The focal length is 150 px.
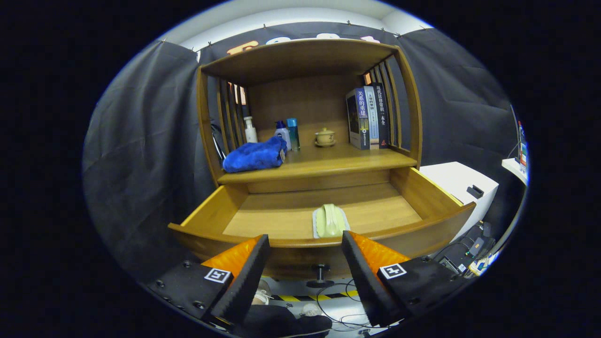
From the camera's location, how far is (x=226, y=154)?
442mm

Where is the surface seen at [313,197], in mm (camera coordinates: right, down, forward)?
(28, 77, 461)

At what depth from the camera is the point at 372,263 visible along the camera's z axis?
8.0 centimetres

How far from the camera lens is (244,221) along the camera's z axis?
0.373 meters

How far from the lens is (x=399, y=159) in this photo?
361mm

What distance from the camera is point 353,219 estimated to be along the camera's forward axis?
1.110 ft

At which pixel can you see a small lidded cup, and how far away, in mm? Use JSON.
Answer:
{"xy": [325, 137], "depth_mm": 585}

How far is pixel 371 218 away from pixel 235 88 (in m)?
0.693

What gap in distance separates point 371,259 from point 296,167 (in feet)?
1.087

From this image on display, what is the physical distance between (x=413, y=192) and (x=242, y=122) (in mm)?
644

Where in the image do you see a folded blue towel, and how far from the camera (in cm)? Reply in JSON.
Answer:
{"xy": [255, 156], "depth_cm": 39.2}

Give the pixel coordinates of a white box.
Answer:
[462, 185]

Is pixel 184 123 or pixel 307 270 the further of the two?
pixel 184 123

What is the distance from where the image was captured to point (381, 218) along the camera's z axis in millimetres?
322

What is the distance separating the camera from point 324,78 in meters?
0.563

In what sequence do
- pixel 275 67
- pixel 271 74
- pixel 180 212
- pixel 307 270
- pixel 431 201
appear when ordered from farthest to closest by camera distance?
pixel 180 212, pixel 271 74, pixel 275 67, pixel 431 201, pixel 307 270

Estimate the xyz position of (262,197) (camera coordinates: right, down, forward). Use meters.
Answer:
(-0.139, 0.085, 0.493)

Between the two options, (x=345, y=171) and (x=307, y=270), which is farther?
(x=345, y=171)

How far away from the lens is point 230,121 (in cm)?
44.7

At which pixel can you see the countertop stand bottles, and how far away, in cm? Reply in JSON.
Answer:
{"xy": [286, 134], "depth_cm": 59.3}

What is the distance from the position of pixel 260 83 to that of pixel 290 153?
420mm

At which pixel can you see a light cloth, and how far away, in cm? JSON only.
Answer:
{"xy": [330, 220], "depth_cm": 31.3}
